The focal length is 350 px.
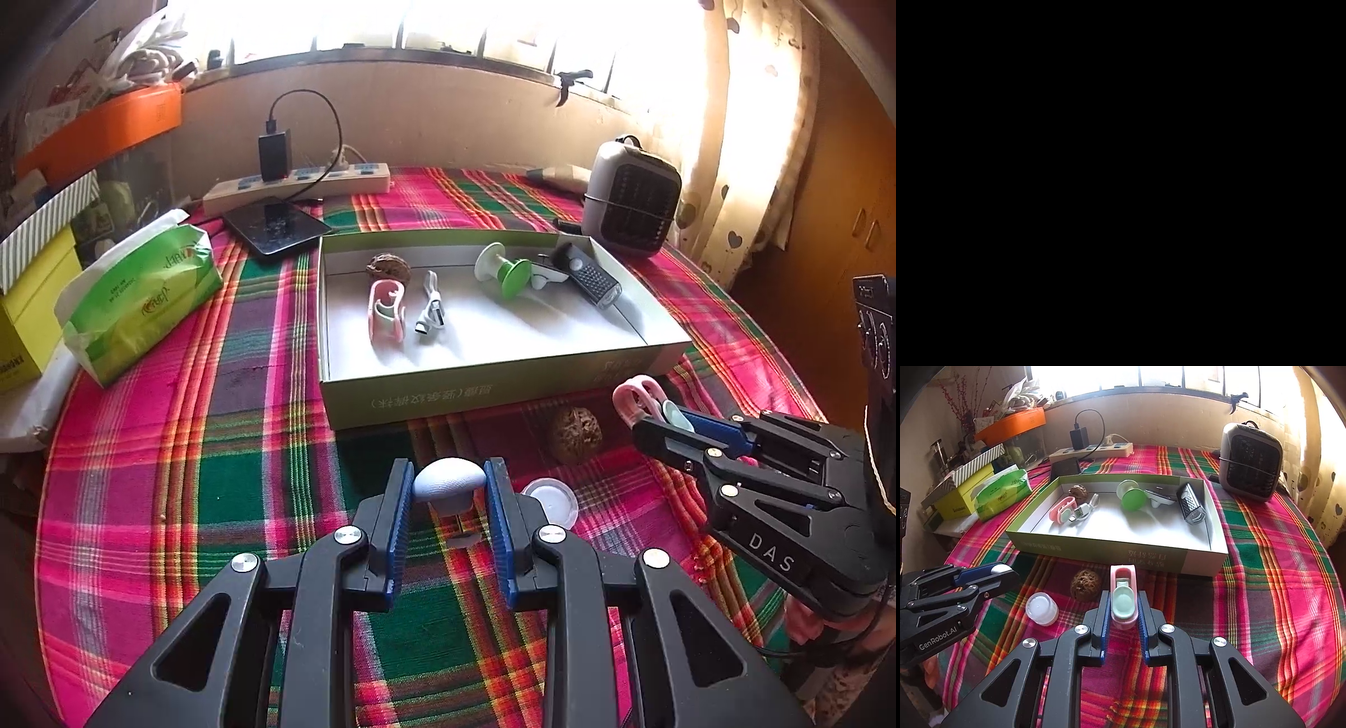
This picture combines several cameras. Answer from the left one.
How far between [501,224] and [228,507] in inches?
14.32

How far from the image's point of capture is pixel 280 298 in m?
0.23

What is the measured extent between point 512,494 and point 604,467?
0.331 ft

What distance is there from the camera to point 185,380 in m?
0.17

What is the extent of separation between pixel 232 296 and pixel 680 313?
0.41 m

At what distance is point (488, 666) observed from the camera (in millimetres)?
102

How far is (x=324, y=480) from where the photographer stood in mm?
148

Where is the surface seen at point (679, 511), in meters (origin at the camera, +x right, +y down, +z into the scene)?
(0.132, 0.074, 0.154)

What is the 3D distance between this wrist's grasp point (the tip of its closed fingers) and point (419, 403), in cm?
4.3

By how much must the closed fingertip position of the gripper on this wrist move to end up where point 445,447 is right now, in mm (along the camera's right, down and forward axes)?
(-1, -2, 38)

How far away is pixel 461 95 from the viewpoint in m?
0.44

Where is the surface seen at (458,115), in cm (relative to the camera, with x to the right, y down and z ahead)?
(1.8, -45.8, 46.7)

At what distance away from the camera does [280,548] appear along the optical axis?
4.85 inches

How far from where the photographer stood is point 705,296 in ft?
1.14

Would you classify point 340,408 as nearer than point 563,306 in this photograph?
Yes

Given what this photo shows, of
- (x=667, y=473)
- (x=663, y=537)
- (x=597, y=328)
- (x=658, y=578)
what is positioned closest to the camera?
(x=658, y=578)

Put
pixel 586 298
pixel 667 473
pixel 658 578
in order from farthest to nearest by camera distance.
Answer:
pixel 586 298, pixel 667 473, pixel 658 578

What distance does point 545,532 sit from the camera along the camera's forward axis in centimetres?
7.9

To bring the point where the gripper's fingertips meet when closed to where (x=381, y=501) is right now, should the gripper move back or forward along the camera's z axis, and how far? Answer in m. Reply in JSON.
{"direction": "back", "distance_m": 0.037}

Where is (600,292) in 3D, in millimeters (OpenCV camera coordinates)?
(124, -72, 254)

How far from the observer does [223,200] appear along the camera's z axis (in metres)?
0.33

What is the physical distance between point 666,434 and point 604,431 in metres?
0.05

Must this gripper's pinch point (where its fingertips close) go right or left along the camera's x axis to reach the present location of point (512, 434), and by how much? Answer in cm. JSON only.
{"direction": "right", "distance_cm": 3.4}

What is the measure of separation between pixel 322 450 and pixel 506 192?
1.504 feet

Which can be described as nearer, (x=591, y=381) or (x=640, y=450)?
(x=640, y=450)

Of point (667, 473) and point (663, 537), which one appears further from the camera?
point (667, 473)

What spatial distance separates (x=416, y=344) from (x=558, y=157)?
0.60 m
